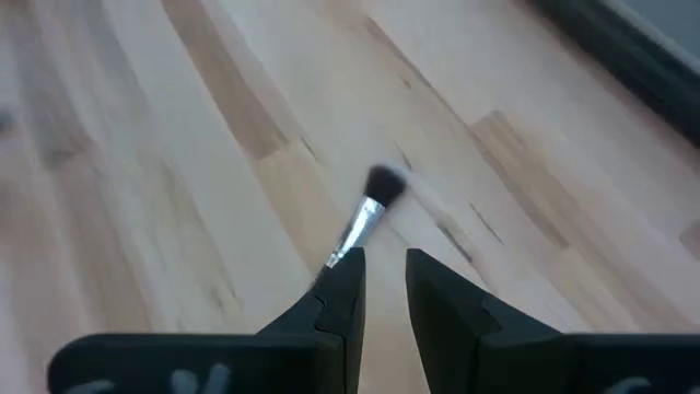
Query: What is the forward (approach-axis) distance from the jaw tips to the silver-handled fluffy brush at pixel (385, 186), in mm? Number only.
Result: 110
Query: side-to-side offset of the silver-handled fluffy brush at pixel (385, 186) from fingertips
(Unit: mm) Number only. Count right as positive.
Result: 10
